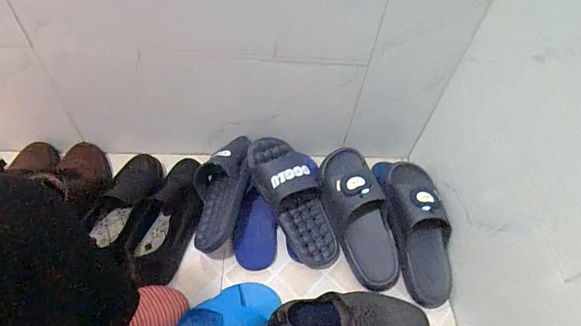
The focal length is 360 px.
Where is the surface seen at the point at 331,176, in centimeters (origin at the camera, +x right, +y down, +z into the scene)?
(8.1, 2.6, 71.2)

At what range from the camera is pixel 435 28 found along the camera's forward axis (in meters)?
0.668

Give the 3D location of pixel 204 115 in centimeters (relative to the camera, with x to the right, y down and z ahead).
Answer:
(-20.7, -11.4, 87.6)

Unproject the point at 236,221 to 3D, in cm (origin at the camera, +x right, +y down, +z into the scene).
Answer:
(-10.8, 11.7, 72.4)

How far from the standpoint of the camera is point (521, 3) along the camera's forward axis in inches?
23.04

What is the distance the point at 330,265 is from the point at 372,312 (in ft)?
0.407

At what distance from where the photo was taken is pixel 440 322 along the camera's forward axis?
2.225ft

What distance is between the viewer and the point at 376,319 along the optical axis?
0.638m

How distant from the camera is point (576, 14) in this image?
57.3 centimetres

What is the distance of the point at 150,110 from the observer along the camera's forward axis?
2.936ft

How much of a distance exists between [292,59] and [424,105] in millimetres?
309

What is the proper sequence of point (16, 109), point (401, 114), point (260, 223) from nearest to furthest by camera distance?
1. point (260, 223)
2. point (401, 114)
3. point (16, 109)

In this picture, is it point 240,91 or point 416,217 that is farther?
point 240,91

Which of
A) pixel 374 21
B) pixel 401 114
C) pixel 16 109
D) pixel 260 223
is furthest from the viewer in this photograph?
pixel 16 109

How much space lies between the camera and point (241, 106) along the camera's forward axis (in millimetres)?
825

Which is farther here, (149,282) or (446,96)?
(446,96)

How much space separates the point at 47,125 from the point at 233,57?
583 mm

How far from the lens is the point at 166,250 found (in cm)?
70.2

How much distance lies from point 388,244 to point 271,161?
28.8 cm

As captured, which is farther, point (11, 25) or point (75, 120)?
point (75, 120)

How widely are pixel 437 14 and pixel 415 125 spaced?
0.261 metres

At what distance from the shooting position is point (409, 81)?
0.744 m

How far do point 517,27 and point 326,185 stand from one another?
1.390ft
